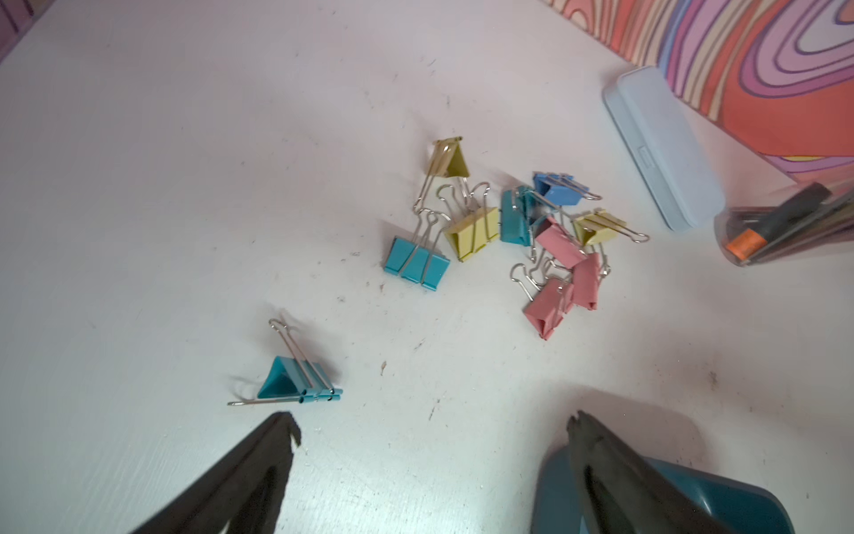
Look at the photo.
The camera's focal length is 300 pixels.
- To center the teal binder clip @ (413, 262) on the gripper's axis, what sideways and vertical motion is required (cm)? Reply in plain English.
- In the end effector's frame, pointing the fingers straight at the teal binder clip @ (413, 262) calls for a shift of 1.2 centimetres left and 2.9 centimetres down.
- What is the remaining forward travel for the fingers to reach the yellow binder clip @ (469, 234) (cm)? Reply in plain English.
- Approx. 19.7 centimetres.
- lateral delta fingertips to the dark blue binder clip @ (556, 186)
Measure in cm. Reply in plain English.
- That's 13.6 centimetres right.
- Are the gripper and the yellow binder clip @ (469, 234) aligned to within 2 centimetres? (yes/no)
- No.
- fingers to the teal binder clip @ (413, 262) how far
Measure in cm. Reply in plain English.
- The teal binder clip @ (413, 262) is 17.3 centimetres away.
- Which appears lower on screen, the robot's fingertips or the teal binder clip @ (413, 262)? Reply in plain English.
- The robot's fingertips are lower in the shot.
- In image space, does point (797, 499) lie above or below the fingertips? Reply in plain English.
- Point (797, 499) appears below the fingertips in the frame.
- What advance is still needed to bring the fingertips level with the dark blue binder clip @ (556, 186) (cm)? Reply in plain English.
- About 25.5 centimetres.
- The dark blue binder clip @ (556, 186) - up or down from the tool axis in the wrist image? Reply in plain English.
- It has to go up to point at the dark blue binder clip @ (556, 186).
